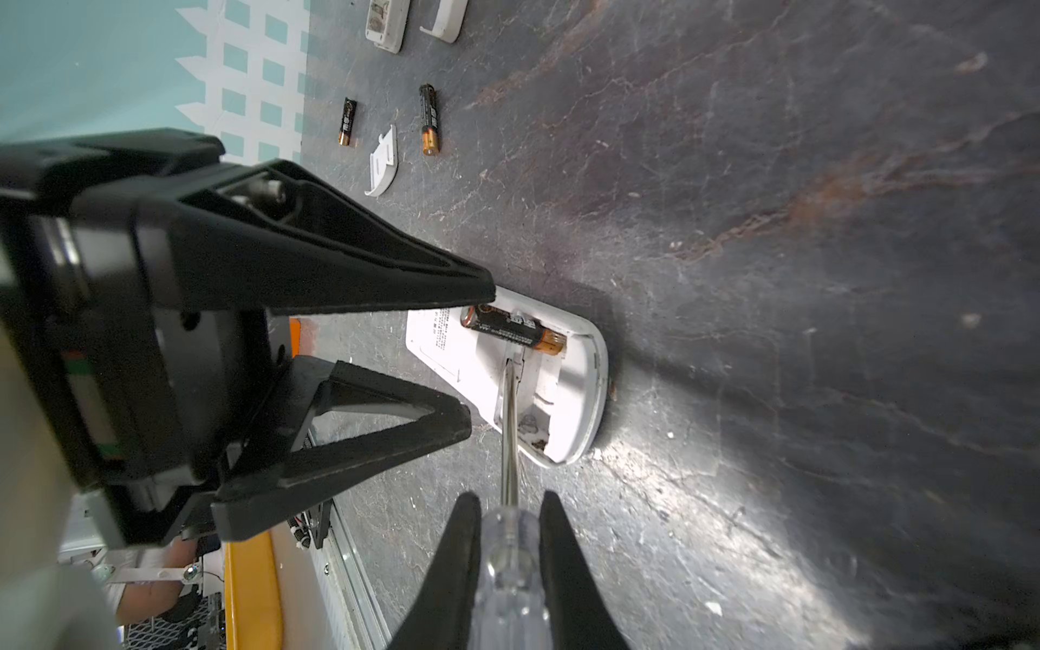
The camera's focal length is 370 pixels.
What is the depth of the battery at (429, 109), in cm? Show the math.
True size ~ 4.5 cm
Opposite edges: (428, 84), (431, 154)
Size in pixels = sqrt((431 - 428)**2 + (154 - 84)**2) = 70 px
Depth = focal length * true size / size in pixels = 370 * 4.5 / 70 = 23.8 cm
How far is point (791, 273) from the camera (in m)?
0.096
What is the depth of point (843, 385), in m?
0.089
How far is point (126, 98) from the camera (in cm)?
51.1
